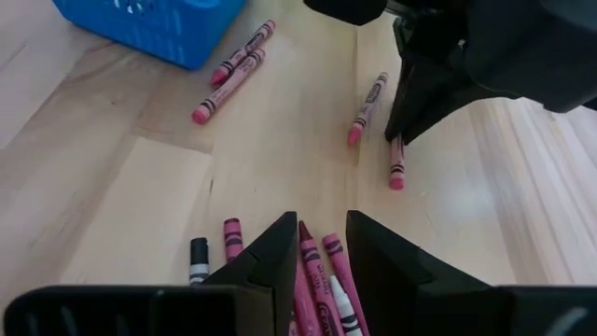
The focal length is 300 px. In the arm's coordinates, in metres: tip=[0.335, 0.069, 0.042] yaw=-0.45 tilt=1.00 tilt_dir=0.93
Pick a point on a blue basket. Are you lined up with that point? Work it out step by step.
Blue basket: at (153, 27)
Going straight down, the gripper lands at: (286, 266)
Gap right in the picture ~ -0.093 m
Gap up in the picture ~ 0.124 m
Picture right, in the arm's axes = (cos(yaw), sin(yaw)) = (cos(-0.45), sin(-0.45)) = (0.900, -0.435)
Picture up, in the arm's axes = (-sin(yaw), cos(yaw)) = (0.435, 0.900)
Move = gap right * picture right + gap up * picture up = -0.093 * (0.900, -0.435) + 0.124 * (0.435, 0.900) = (-0.030, 0.152) m
New position = tip + move = (0.335, 0.069) + (-0.030, 0.152) = (0.305, 0.221) m
Distance to move = sqrt((-0.030)**2 + 0.152**2) = 0.155 m
Lined up (within 0.02 m)? 0.155 >= 0.02, so no
